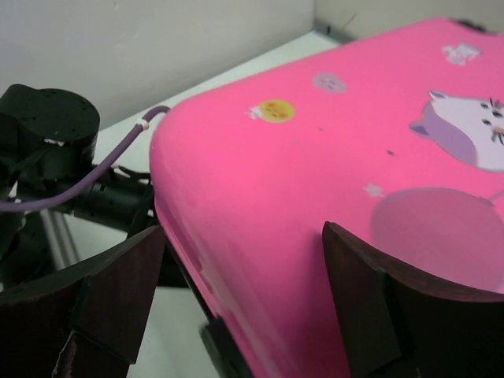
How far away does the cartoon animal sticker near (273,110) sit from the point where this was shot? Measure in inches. 8.2 inches
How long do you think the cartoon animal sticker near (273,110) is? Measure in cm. 2.9 centimeters
